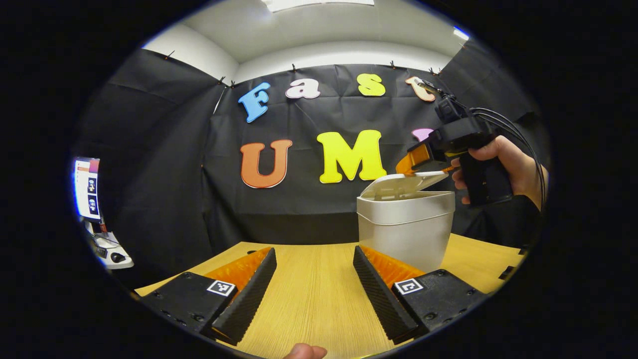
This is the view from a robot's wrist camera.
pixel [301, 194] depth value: 77 centimeters
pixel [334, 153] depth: 78 centimeters
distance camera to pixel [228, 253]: 50 centimeters
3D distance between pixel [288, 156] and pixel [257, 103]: 47 centimeters
